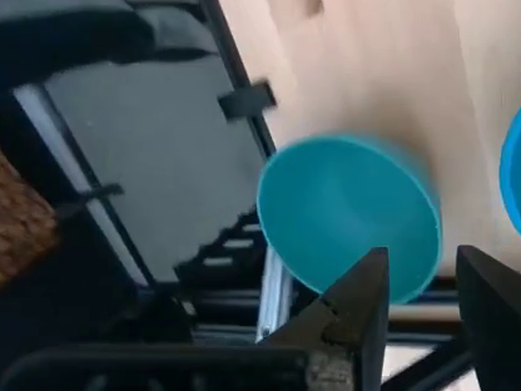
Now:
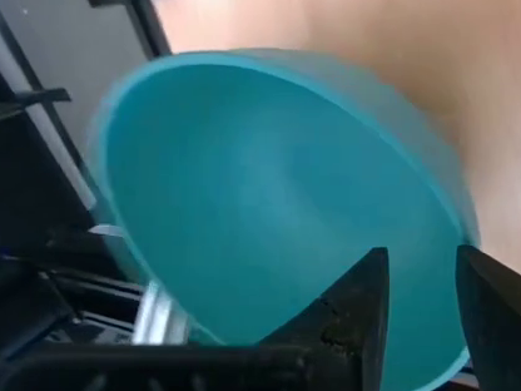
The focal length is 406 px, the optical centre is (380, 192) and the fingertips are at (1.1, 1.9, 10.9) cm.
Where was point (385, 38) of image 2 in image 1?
[382, 112]
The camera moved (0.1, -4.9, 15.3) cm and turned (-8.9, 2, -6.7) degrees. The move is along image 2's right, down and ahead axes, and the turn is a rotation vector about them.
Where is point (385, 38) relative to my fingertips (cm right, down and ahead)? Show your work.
In image 1: (382, 112)
Lens distortion: small
Without the rotation = (382, 112) rotated by (8.9, -2, 6.7) degrees = (381, 44)
Disparity in y = 44 - 38 = 6 px, too small to triangulate
Depth by eye ≈ 15.7 cm
Right of the camera = (x - centre x) × depth / focal length = (385 - 380) × 15.7 / 406 = 0.2 cm
Down from the camera = (y - centre y) × depth / focal length = (38 - 192) × 15.7 / 406 = -6.0 cm
Offset = (right, down, depth) - fingertips = (0.2, -6.0, 15.7) - (1.1, 1.9, 10.9) = (-0.9, -7.9, 4.8) cm
Is that point where the fingertips would close? no
